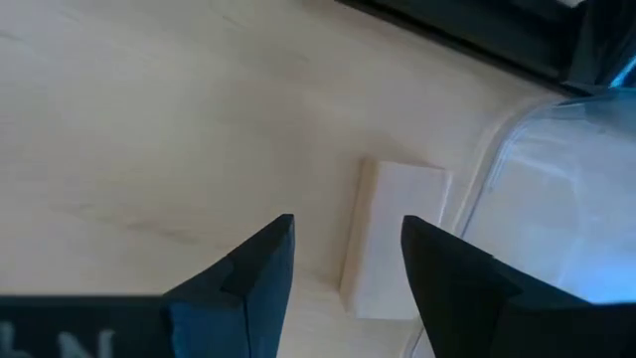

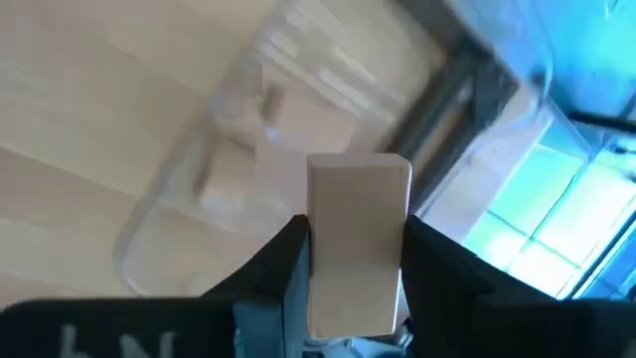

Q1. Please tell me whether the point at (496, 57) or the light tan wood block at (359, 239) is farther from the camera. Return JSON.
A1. {"result": "point at (496, 57)"}

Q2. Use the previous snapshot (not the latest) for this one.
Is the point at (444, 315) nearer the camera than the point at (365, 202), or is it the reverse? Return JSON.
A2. {"result": "point at (444, 315)"}

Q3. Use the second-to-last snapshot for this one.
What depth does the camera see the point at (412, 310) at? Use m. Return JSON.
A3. {"result_m": 0.151}

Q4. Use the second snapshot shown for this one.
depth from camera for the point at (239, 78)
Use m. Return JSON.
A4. {"result_m": 0.256}

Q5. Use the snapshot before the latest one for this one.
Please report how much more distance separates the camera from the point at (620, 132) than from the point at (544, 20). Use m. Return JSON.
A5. {"result_m": 0.034}

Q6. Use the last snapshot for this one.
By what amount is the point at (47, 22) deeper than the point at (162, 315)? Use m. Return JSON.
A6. {"result_m": 0.164}

